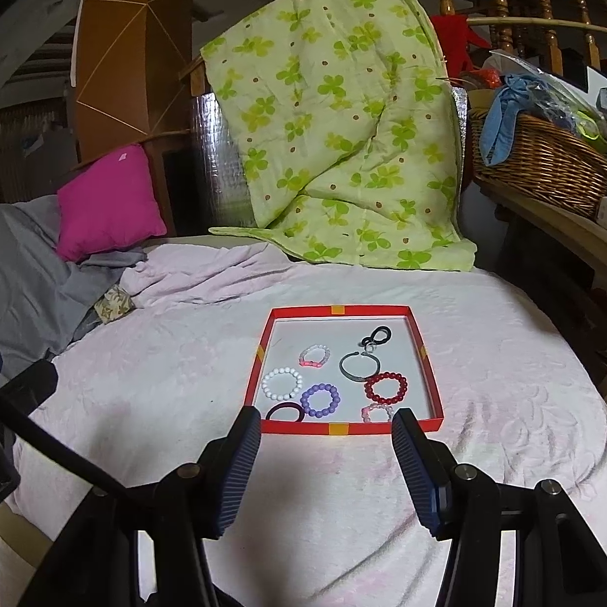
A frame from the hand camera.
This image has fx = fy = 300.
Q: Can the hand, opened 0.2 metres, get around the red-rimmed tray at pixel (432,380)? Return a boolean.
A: False
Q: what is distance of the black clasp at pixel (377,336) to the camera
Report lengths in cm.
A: 54.0 centimetres.
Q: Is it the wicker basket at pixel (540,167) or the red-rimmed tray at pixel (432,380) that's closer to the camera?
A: The red-rimmed tray.
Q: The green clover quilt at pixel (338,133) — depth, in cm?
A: 82.5 centimetres.
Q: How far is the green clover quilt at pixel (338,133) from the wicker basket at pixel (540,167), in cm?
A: 62.0 centimetres.
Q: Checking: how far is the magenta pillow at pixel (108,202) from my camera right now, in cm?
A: 70.2 centimetres.
